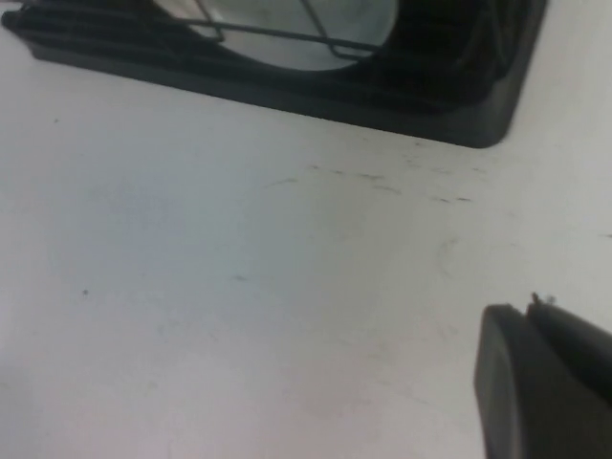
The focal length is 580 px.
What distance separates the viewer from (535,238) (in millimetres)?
323

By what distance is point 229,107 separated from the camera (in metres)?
0.440

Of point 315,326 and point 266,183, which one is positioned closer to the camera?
point 315,326

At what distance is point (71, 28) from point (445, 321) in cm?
37.5

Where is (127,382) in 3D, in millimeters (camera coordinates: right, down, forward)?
(-112, 96, 380)

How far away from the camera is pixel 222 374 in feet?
1.177

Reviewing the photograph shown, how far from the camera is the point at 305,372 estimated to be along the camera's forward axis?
1.116 ft

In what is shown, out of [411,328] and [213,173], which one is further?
[213,173]

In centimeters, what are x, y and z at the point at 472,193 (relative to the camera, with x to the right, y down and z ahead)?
(10.4, -2.5, 34.7)

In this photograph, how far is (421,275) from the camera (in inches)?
13.30

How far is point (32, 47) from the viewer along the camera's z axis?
20.52 inches

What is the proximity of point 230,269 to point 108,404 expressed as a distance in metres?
0.118

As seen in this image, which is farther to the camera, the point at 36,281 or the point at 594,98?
the point at 36,281

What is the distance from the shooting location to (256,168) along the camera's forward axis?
1.344 ft

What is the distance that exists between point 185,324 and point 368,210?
0.142 meters

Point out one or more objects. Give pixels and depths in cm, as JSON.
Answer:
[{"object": "plate", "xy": [312, 29], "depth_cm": 36.3}]

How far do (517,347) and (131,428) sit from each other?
324 millimetres

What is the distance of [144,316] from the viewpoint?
1.295 feet
